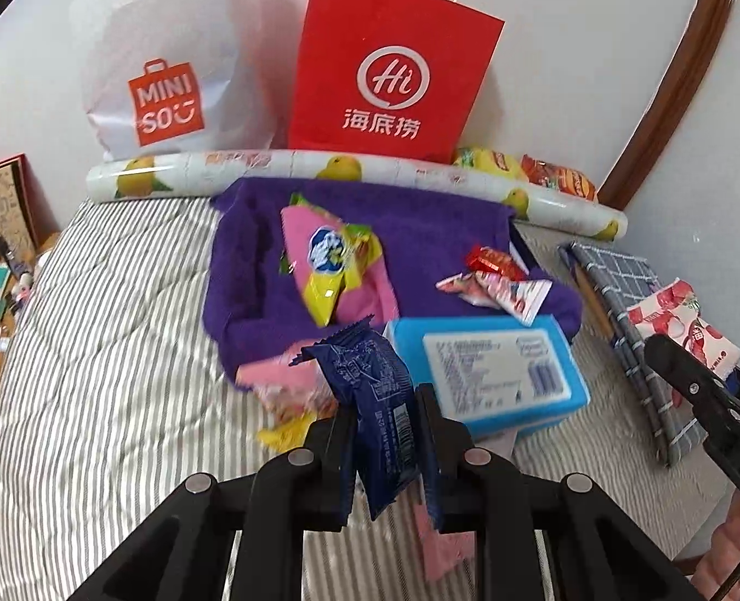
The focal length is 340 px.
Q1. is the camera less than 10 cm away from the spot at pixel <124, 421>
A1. no

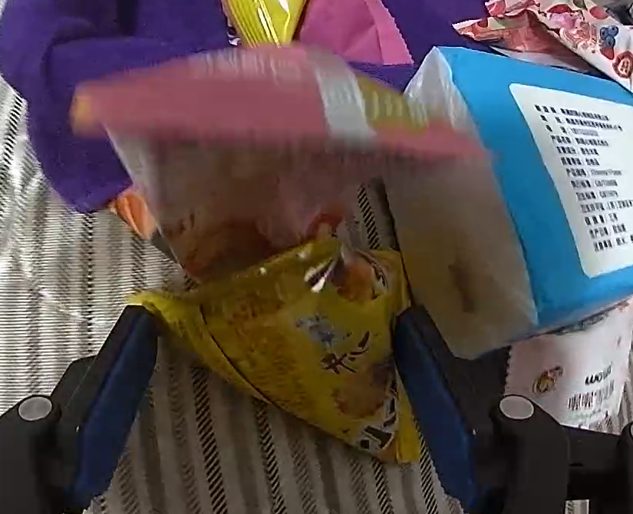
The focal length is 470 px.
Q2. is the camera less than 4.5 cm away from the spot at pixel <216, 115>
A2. no

